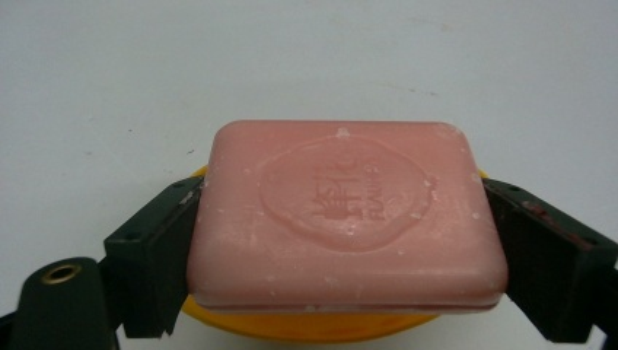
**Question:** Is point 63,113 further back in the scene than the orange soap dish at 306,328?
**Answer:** Yep

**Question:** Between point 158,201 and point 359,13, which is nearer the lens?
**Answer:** Should be point 158,201.

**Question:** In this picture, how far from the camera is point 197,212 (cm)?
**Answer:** 8.0 cm, roughly.

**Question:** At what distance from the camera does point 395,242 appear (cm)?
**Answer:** Depth: 7.2 cm.

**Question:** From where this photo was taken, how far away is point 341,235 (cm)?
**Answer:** Somewhere near 7.2 cm.

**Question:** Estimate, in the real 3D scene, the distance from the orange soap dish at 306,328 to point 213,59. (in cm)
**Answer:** About 19.5 cm apart.

